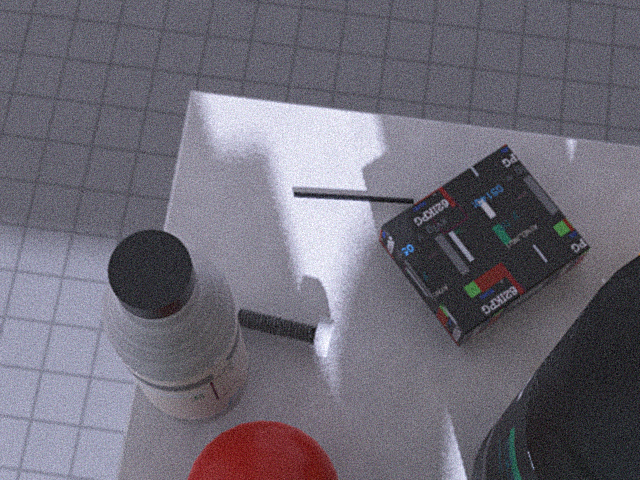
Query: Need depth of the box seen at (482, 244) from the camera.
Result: The depth is 22.1 in.
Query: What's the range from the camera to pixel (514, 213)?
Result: The depth is 22.3 in.
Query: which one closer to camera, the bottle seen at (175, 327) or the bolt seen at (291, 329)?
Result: The nearer one is the bottle.
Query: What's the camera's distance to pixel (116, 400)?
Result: The depth is 50.2 in.
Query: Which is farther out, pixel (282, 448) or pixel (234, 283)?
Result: pixel (234, 283)
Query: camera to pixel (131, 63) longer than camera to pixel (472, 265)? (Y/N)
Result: Y
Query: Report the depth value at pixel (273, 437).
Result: Its depth is about 19.6 in.
